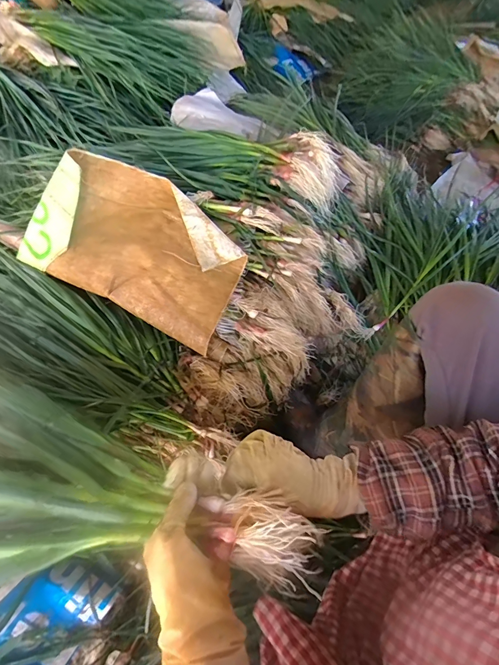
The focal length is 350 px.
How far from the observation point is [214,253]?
62.9 cm

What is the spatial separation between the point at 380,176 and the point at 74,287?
77.5cm

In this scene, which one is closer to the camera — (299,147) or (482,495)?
(482,495)

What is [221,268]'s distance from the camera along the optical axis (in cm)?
62.2

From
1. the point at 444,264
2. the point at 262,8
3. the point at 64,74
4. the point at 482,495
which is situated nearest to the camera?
the point at 482,495

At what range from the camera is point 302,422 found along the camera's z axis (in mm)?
698

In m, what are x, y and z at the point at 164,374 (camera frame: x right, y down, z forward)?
(-0.148, 0.072, 0.601)

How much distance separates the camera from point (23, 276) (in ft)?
2.22

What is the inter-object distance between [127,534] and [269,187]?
26.97 inches

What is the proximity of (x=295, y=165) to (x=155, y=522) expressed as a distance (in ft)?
2.26

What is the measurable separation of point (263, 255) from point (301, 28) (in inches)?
76.88

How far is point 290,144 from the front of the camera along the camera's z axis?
0.76m

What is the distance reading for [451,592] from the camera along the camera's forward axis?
0.29m

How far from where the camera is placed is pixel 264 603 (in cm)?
38.1

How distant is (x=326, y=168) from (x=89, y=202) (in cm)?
49.5

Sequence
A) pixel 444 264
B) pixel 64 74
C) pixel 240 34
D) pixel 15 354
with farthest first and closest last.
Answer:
pixel 240 34, pixel 64 74, pixel 444 264, pixel 15 354

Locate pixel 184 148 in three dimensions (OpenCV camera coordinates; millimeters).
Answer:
(-145, -411, 775)

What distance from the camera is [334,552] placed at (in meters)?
0.54

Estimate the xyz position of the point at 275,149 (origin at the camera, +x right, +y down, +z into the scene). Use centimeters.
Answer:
(5.7, -40.0, 75.8)

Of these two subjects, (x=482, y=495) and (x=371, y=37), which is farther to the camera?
(x=371, y=37)

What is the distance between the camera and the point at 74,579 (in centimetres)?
47.7

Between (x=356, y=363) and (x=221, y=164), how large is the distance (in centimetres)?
53.4

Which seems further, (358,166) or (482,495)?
(358,166)
